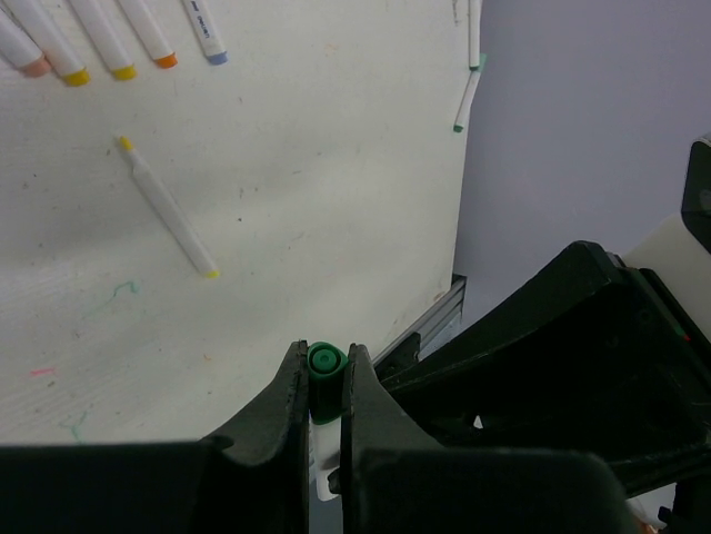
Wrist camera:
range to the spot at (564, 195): 0.671 m
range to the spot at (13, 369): 0.225 m
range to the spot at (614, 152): 0.615 m
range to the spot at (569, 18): 0.590 m
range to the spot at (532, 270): 0.742 m
